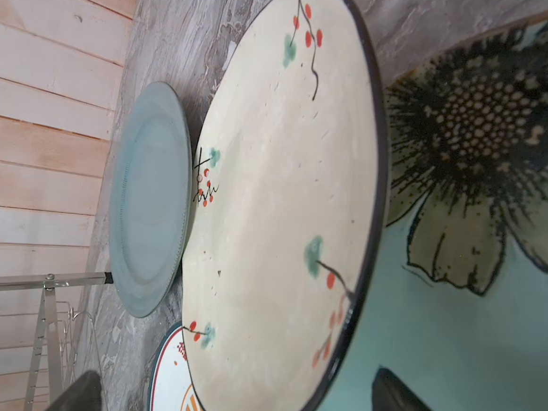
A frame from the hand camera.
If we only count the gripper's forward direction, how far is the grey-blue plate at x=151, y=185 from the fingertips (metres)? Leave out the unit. 0.256
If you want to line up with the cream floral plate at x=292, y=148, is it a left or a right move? right
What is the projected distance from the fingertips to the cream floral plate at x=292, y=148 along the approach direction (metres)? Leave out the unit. 0.080
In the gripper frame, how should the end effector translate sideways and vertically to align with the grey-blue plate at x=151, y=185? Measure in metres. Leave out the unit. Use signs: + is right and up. (-0.087, -0.048)
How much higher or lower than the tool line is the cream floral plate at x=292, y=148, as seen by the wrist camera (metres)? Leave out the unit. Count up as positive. 0.044
